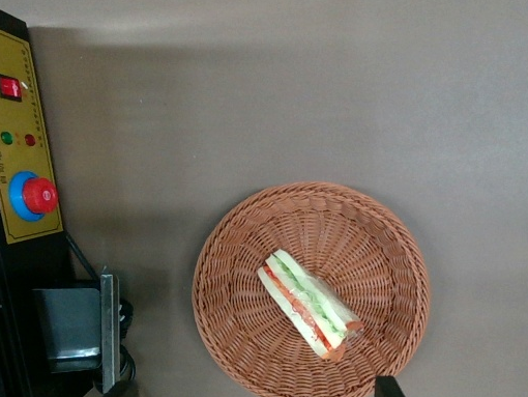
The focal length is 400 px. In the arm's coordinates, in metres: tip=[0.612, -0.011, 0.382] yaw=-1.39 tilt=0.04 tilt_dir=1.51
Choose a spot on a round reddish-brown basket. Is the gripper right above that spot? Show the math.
Round reddish-brown basket: at (238, 345)
Spot straight below the gripper: (313, 244)
Error right in the picture ≈ -0.102 m
Error up in the picture ≈ -0.135 m
Picture right, in the arm's axes = (cos(yaw), sin(yaw)) = (cos(-1.39), sin(-1.39)) = (0.180, -0.984)
Picture up, in the arm's axes = (-sin(yaw), cos(yaw)) = (0.984, 0.180)
Move = error right × picture right + error up × picture up = -0.102 × (0.180, -0.984) + (-0.135) × (0.984, 0.180) = (-0.151, 0.076) m
New position = tip + move = (0.612, -0.011) + (-0.151, 0.076) = (0.461, 0.065) m
Distance to move = √((-0.151)² + 0.076²) = 0.169 m
Lined up (within 0.02 m)? 0.169 ≥ 0.02, so no
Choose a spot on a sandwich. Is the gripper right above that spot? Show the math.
Sandwich: at (310, 302)
Spot straight below the gripper: (313, 244)
Error right in the picture ≈ -0.002 m
Error up in the picture ≈ -0.054 m
Picture right, in the arm's axes = (cos(yaw), sin(yaw)) = (cos(-1.39), sin(-1.39)) = (0.180, -0.984)
Picture up, in the arm's axes = (-sin(yaw), cos(yaw)) = (0.984, 0.180)
Move = error right × picture right + error up × picture up = -0.002 × (0.180, -0.984) + (-0.054) × (0.984, 0.180) = (-0.053, -0.008) m
New position = tip + move = (0.612, -0.011) + (-0.053, -0.008) = (0.559, -0.019) m
Distance to move = √((-0.053)² + (-0.008)²) = 0.054 m
Lined up (within 0.02 m)? 0.054 ≥ 0.02, so no
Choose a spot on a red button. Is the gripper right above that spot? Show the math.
Red button: at (31, 196)
Spot straight below the gripper: (313, 244)
Error right in the picture ≈ -0.317 m
Error up in the picture ≈ 0.069 m
Picture right, in the arm's axes = (cos(yaw), sin(yaw)) = (cos(-1.39), sin(-1.39)) = (0.180, -0.984)
Picture up, in the arm's axes = (-sin(yaw), cos(yaw)) = (0.984, 0.180)
Move = error right × picture right + error up × picture up = -0.317 × (0.180, -0.984) + 0.069 × (0.984, 0.180) = (0.011, 0.324) m
New position = tip + move = (0.612, -0.011) + (0.011, 0.324) = (0.623, 0.313) m
Distance to move = √(0.011² + 0.324²) = 0.324 m
Lined up (within 0.02 m)? 0.324 ≥ 0.02, so no
